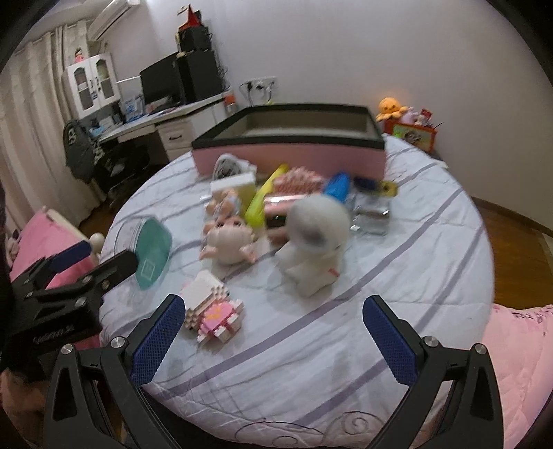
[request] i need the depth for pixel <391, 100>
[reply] Approx. 89.5 cm
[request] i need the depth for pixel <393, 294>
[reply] Approx. 13.9 cm
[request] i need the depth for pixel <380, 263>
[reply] Approx. 16.1 cm
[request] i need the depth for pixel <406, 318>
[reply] Approx. 12.3 cm
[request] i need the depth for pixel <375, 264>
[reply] Approx. 16.1 cm
